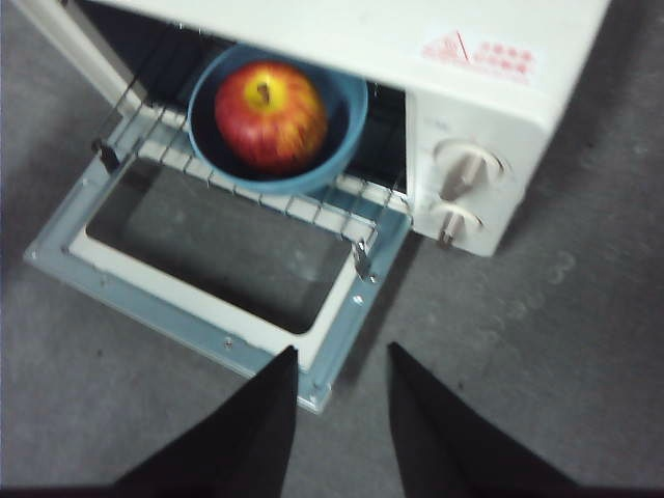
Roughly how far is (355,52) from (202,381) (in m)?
0.283

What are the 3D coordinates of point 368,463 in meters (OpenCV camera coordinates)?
(0.021, 0.158, 0.344)

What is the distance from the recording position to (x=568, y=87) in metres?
0.201

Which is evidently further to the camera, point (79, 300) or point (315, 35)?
point (79, 300)

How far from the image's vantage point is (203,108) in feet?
1.017

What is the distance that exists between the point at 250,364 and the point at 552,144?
315mm

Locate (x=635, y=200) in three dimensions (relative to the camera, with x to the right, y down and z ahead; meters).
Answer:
(0.243, -0.039, 0.387)

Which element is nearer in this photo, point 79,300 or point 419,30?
point 419,30

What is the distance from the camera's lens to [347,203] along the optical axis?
37.4 cm

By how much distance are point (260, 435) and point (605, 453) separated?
33.1 cm

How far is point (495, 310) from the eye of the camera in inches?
14.59

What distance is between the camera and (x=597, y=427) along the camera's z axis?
0.332m

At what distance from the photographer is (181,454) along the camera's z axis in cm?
7.4

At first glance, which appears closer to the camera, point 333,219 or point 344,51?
point 344,51

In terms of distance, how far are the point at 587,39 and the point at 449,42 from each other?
2.34 inches

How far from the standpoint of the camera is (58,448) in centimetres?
37.7

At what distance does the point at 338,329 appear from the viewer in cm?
32.0

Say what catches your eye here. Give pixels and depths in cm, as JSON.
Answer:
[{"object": "apple", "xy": [270, 114], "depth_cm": 29.0}]
